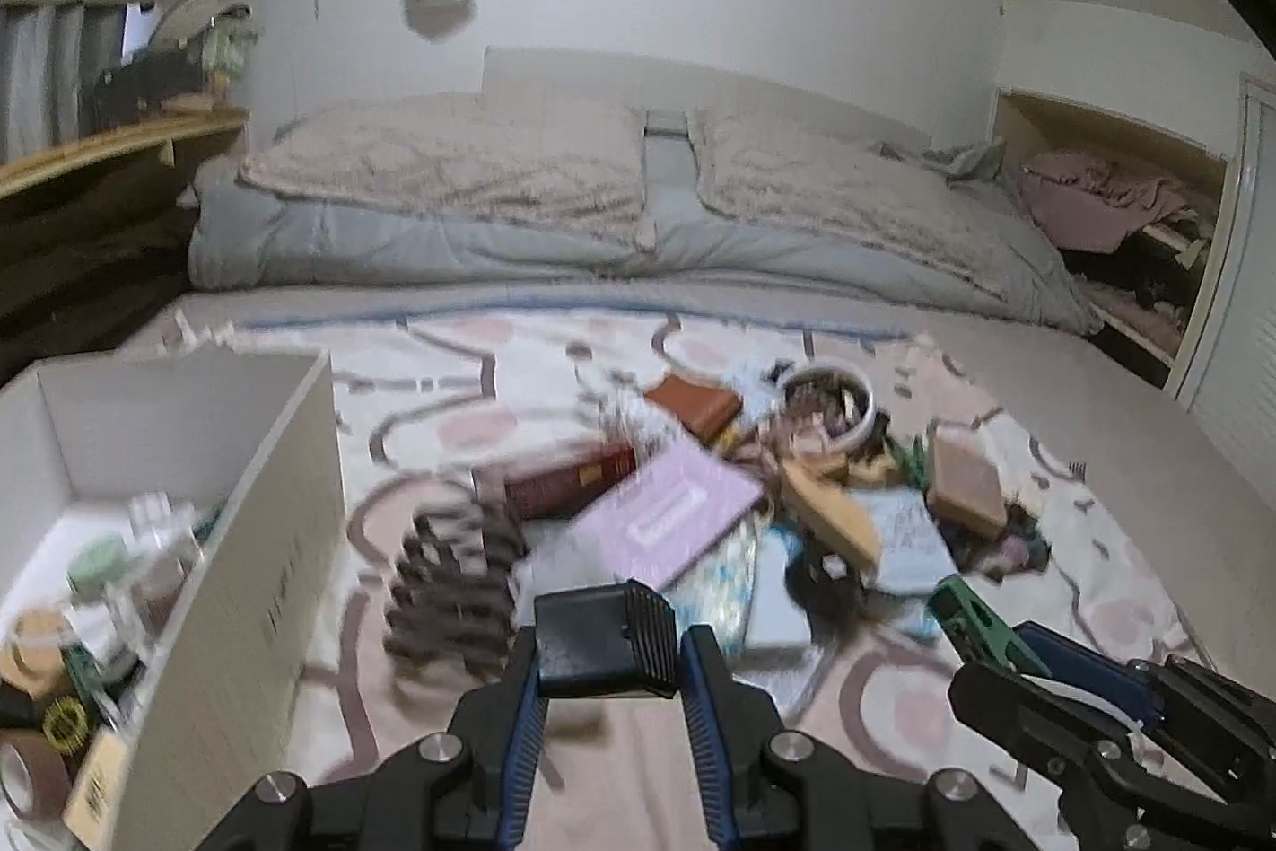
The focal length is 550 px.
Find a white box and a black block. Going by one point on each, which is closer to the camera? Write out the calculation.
White box: at (152, 515), depth ≈ 23.6 cm
Black block: at (607, 638), depth ≈ 10.7 cm
Depths: 10.7 < 23.6
Closer: black block
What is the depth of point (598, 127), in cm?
84.6
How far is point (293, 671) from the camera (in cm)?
22.3
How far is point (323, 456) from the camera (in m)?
0.272
